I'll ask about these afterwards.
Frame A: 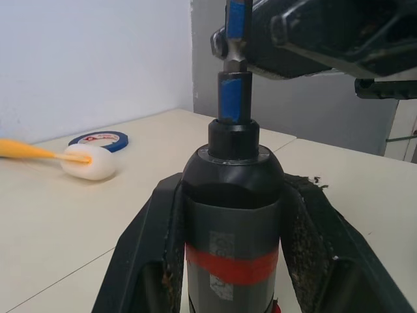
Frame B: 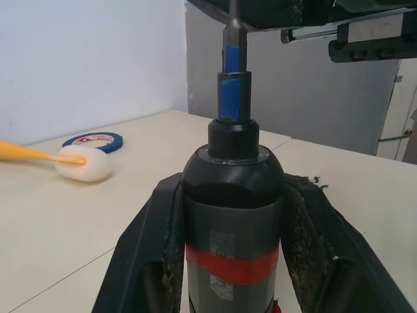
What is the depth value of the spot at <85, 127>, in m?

0.613

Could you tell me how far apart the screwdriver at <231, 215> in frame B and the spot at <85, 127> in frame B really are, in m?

0.627

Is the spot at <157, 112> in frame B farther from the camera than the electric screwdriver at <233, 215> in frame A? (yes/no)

yes

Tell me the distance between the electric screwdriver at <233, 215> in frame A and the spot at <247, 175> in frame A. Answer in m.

0.013

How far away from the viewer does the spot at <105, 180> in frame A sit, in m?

0.378

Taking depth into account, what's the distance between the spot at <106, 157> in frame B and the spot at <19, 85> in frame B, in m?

0.277

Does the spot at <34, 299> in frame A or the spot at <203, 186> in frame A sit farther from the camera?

spot at <34, 299> in frame A

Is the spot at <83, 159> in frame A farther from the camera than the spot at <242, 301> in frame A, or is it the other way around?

spot at <83, 159> in frame A

